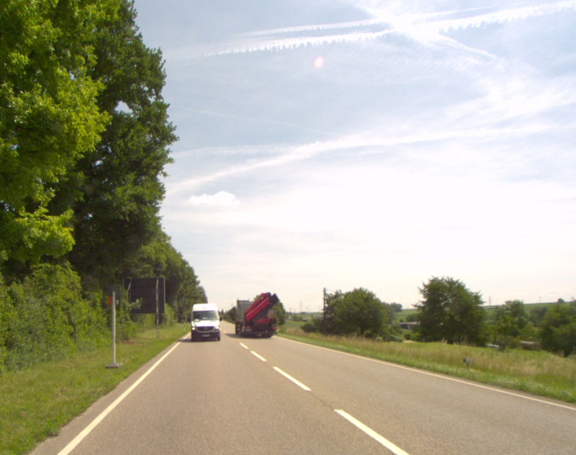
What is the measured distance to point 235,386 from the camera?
913 cm

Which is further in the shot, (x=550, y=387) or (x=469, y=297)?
(x=469, y=297)

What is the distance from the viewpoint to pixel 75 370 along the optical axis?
10.8m

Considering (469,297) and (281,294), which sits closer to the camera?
(281,294)

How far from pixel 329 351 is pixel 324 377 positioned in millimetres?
9716

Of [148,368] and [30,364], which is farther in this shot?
[148,368]

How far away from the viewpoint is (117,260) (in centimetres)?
2804

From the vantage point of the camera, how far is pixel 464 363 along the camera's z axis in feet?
50.0

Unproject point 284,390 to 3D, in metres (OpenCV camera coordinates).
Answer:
(-0.06, 3.53, 8.72)

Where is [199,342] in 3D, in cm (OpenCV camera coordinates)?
(-573, 733, 2551)

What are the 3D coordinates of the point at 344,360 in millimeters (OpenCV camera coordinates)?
(2173, 5191, 16254)

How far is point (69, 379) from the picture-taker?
30.2 feet

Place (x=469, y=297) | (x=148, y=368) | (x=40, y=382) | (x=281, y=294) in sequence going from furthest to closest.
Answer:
(x=469, y=297)
(x=281, y=294)
(x=148, y=368)
(x=40, y=382)

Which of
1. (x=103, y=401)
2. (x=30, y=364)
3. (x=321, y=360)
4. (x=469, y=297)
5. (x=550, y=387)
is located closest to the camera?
(x=103, y=401)

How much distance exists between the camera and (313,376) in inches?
440

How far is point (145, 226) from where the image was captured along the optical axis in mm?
24536

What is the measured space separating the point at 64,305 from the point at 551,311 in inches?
3841

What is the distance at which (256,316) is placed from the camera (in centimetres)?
2846

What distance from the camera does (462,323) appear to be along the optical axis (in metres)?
83.5

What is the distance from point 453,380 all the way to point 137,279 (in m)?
26.7

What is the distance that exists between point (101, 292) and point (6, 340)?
430 inches

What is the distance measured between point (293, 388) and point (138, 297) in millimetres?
26161

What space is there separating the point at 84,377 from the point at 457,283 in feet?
286
